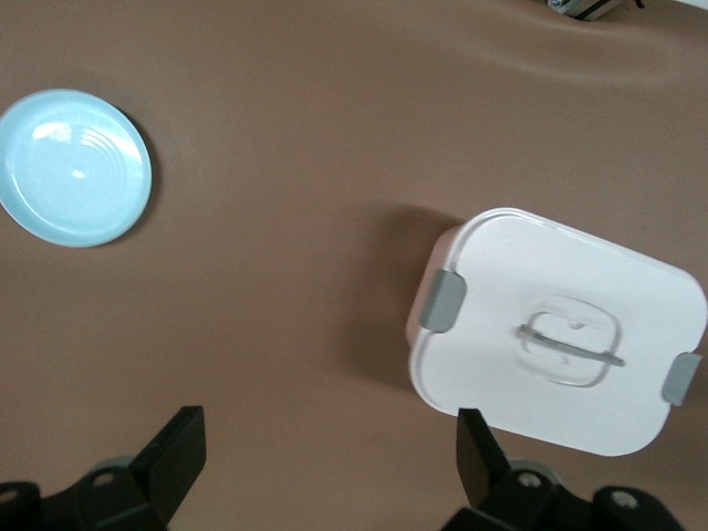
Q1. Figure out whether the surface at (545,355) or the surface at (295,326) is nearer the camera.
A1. the surface at (545,355)

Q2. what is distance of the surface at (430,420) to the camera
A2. about 63.7 centimeters

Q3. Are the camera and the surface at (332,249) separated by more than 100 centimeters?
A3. nope

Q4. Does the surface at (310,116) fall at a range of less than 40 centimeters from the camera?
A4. nope

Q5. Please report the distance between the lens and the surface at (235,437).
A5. about 60.7 centimeters

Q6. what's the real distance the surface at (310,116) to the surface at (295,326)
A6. about 28.2 centimeters

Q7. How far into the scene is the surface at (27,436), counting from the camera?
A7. about 57.4 centimeters

